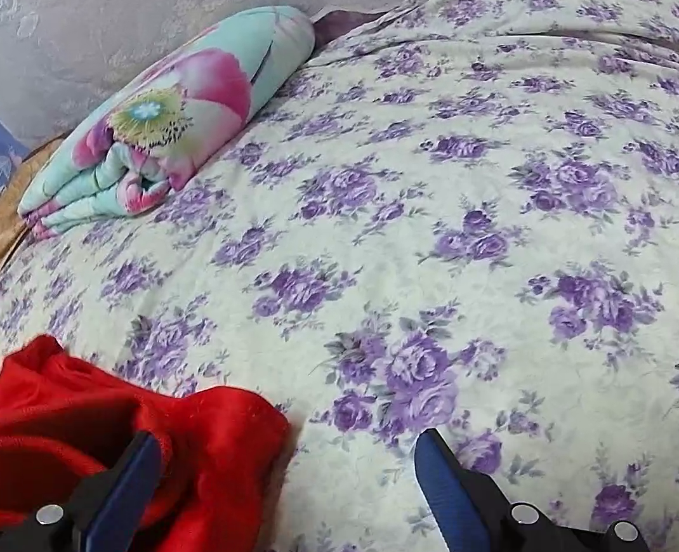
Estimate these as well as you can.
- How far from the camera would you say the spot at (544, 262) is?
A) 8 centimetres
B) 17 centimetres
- B
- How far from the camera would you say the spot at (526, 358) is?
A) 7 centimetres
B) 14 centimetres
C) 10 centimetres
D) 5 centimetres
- B
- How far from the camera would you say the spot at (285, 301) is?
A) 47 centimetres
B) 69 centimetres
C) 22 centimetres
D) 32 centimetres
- C
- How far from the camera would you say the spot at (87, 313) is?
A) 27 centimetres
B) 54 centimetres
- A
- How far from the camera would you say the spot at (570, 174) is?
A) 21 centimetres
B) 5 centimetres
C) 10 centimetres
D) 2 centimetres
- A
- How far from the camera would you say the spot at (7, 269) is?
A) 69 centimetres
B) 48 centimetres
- B
